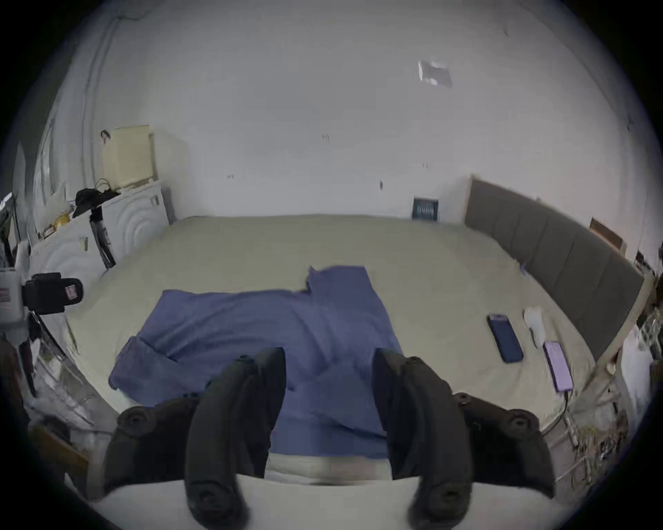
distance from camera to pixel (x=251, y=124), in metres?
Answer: Approx. 0.934 metres
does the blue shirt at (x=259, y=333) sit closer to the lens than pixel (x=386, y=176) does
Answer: Yes
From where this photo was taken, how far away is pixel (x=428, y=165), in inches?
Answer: Approx. 40.0 inches
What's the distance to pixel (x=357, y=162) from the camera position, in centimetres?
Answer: Approx. 105.0 centimetres
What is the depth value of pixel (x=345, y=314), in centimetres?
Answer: Approx. 42.3 centimetres
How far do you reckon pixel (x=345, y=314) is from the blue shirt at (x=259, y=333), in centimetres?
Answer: Approx. 19.2 centimetres
